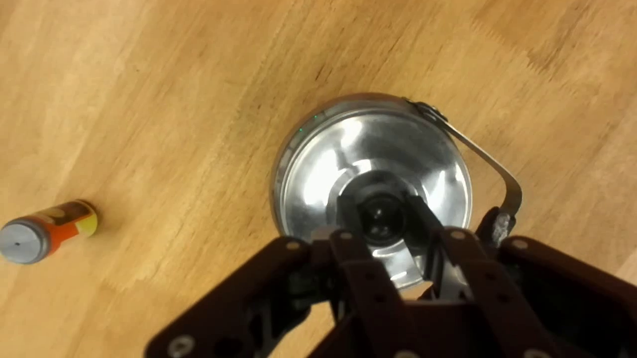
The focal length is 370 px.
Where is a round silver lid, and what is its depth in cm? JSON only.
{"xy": [366, 135], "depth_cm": 17.7}
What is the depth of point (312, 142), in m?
0.180
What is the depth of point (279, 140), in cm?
25.6
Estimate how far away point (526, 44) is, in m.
0.247
